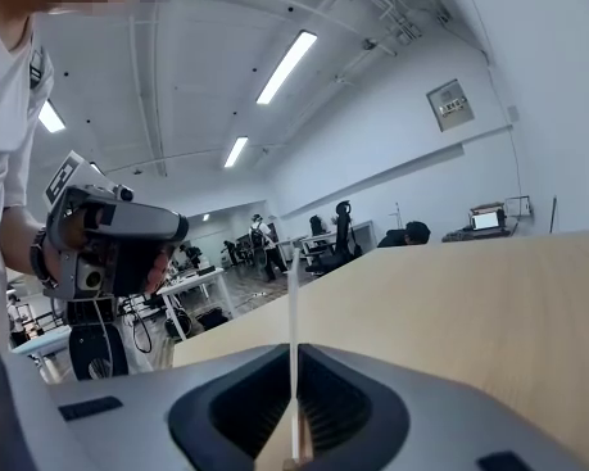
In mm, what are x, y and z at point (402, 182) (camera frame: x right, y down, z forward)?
(1633, -821, 2715)

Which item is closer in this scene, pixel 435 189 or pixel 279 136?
pixel 435 189

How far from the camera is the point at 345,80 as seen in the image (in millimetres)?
2547

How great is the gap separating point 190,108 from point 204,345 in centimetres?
370.5

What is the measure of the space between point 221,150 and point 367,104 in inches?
121.63

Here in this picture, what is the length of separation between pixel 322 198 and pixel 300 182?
2.397ft

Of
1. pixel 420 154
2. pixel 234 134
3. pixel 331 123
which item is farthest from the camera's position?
pixel 234 134

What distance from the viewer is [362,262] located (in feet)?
2.732

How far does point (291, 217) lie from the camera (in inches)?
213.90

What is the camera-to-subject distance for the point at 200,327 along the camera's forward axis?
2.628 metres

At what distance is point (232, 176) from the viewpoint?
539.2 centimetres

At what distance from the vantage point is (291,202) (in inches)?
200.75

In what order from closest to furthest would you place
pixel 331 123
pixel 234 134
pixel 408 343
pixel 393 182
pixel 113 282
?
1. pixel 113 282
2. pixel 408 343
3. pixel 393 182
4. pixel 331 123
5. pixel 234 134

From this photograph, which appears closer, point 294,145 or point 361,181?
point 361,181

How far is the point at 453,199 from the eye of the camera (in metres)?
2.145

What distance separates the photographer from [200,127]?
3.384 m

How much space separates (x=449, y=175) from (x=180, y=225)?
2.984 metres

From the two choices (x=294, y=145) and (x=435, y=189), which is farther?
(x=294, y=145)

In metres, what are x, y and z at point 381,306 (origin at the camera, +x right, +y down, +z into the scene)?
(0.210, 0.166, 0.422)

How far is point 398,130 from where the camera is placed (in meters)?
2.420

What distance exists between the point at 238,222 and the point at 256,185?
4.413 feet

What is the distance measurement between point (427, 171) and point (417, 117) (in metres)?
0.739

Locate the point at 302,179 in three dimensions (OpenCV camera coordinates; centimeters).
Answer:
(18.1, -133.2, 450.2)
